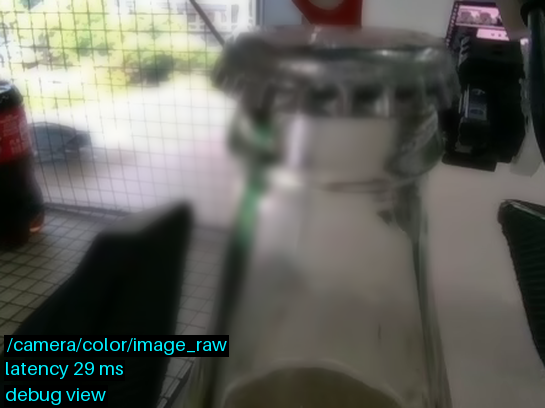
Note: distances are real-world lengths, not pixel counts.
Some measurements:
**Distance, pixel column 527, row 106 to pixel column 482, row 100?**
2.0 cm

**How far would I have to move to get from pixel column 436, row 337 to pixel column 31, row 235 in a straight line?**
36.3 cm

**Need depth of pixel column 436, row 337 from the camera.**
8.2 cm

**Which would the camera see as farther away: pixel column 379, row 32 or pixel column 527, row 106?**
pixel column 527, row 106

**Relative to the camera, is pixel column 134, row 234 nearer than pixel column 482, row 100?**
yes

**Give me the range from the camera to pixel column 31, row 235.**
37.8 cm

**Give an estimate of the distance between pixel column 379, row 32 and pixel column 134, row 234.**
5.2 cm

